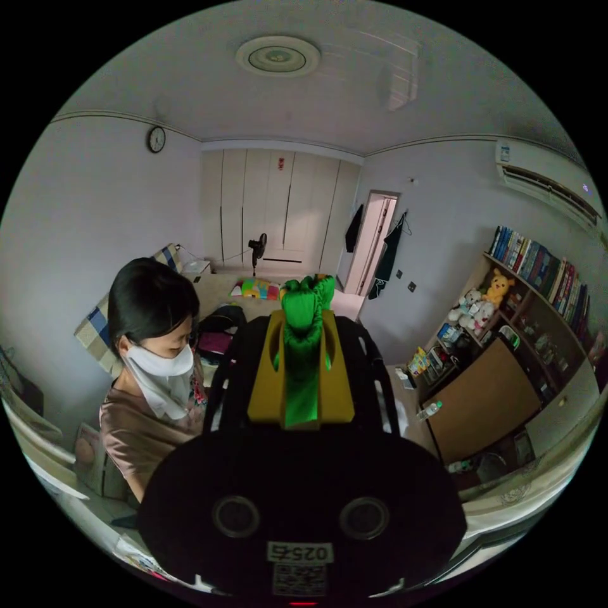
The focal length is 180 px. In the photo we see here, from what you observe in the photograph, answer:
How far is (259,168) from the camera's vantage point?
253.3 cm

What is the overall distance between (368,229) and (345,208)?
0.818 metres

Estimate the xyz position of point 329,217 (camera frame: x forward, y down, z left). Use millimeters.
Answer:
(3224, -1819, -458)

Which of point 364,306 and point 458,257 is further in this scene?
point 364,306

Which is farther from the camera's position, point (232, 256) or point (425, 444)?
point (232, 256)

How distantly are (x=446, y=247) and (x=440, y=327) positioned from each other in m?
0.730

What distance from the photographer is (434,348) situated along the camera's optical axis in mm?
1237

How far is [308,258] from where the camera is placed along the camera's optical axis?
3670 mm

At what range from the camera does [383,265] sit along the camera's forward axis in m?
2.087

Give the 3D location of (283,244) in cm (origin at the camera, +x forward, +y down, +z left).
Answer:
(346.0, -132.2, 45.3)

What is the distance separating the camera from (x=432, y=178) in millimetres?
1204

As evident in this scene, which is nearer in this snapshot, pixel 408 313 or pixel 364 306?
pixel 408 313

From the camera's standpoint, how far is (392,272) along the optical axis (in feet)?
6.613

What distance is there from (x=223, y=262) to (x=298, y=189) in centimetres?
211.1

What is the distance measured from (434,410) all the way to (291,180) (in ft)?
12.178

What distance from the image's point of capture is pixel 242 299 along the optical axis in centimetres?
224.8

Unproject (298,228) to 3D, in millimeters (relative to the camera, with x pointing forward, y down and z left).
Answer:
(3306, -1597, 141)

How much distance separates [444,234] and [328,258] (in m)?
2.617

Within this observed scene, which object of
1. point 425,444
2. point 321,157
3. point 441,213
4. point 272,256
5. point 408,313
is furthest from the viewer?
point 272,256

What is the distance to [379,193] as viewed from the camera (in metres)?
2.114

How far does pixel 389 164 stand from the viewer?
1.788m

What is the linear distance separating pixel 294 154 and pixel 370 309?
298.4 centimetres

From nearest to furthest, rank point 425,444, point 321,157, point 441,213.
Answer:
point 425,444, point 441,213, point 321,157
